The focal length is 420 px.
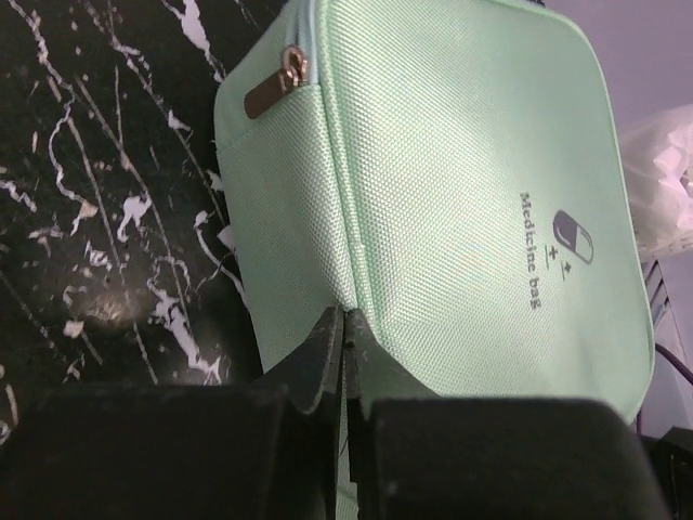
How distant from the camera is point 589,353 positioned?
21.8cm

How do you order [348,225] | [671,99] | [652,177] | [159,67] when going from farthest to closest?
[671,99]
[652,177]
[159,67]
[348,225]

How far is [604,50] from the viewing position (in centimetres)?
46.5

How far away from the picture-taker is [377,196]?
5.83 inches

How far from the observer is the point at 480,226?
17.5cm

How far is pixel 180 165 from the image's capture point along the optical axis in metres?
0.201

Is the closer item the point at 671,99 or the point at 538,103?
the point at 538,103

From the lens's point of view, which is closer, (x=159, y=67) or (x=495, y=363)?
(x=495, y=363)

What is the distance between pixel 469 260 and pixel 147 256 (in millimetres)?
140

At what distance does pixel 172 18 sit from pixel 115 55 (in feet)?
0.118

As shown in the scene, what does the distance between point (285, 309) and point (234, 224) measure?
0.155ft

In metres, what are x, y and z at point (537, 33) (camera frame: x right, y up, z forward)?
(0.100, 0.121, 0.220)

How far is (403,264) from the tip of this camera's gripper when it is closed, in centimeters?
2.9

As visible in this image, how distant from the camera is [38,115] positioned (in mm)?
168

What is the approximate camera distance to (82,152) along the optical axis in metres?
0.177

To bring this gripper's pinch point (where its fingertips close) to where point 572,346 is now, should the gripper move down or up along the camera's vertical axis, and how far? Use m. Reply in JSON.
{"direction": "down", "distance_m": 0.022}

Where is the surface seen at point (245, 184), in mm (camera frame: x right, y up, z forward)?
(-43, 33, 176)

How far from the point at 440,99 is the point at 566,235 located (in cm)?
10.0

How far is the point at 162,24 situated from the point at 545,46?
0.195 metres

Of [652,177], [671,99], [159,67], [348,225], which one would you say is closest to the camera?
[348,225]

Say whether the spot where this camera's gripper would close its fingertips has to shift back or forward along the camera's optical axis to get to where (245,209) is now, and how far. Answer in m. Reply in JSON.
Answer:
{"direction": "forward", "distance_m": 0.031}

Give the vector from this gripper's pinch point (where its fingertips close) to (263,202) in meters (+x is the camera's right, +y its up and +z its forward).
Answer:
(-0.032, 0.044, 0.019)

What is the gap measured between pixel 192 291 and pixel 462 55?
0.161 m

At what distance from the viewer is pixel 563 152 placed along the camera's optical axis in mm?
220

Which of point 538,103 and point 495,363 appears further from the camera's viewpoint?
point 538,103

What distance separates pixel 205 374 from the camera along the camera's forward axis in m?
0.200

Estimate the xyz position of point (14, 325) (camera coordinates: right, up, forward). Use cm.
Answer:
(-12.7, -2.3, 15.9)
